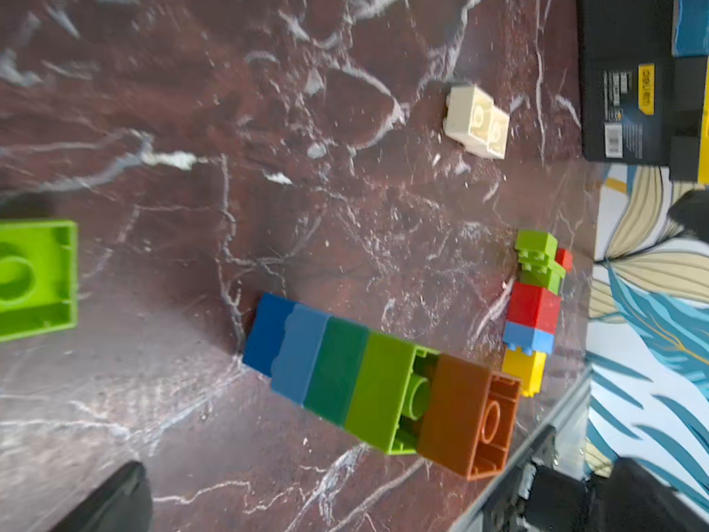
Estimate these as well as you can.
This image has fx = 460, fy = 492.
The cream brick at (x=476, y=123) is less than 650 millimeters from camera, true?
Yes.
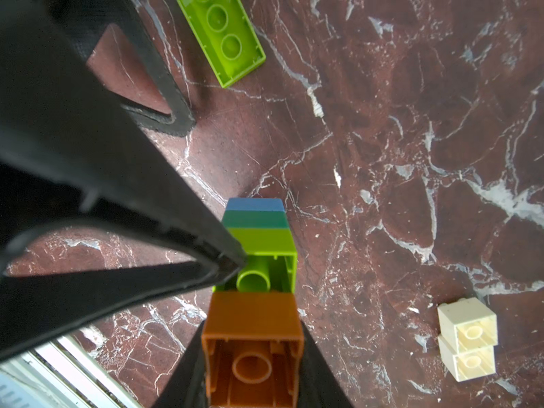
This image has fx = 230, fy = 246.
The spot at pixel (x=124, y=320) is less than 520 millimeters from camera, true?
Yes.
